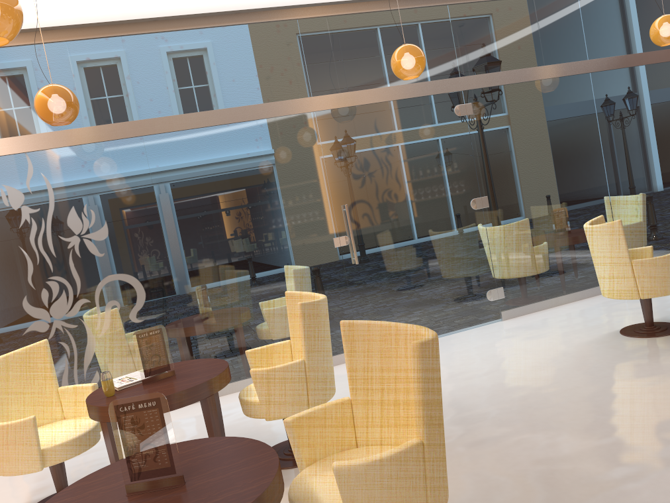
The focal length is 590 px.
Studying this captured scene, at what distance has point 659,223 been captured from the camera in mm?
6945

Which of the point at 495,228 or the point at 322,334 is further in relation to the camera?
the point at 495,228

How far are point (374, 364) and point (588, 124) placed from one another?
5.24 metres

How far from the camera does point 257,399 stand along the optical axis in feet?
11.8

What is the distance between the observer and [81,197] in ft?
17.0

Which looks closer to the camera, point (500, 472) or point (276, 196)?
point (500, 472)

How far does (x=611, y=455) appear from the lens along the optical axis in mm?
3040

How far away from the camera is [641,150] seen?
686cm

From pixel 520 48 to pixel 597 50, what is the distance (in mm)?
1002

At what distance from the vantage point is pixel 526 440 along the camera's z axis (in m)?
3.40

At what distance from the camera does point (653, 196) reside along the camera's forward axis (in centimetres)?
692

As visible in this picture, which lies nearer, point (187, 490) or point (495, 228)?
point (187, 490)

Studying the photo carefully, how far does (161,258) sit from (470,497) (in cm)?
354

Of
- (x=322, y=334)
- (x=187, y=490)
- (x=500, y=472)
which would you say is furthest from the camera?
(x=322, y=334)

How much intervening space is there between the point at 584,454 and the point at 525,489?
459 millimetres

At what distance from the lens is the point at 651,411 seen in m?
3.47

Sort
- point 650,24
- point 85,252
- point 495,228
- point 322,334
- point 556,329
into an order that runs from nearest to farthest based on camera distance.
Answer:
1. point 322,334
2. point 85,252
3. point 556,329
4. point 495,228
5. point 650,24

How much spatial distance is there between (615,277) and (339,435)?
3.24 meters

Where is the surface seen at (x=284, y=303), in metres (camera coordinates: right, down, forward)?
(-0.49, 0.51, 5.69)

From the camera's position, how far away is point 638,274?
185 inches

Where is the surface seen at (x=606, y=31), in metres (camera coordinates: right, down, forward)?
(3.10, -2.51, 6.70)

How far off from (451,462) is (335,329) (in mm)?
2650

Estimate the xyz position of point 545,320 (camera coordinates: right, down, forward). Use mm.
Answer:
(2166, 709, 6046)
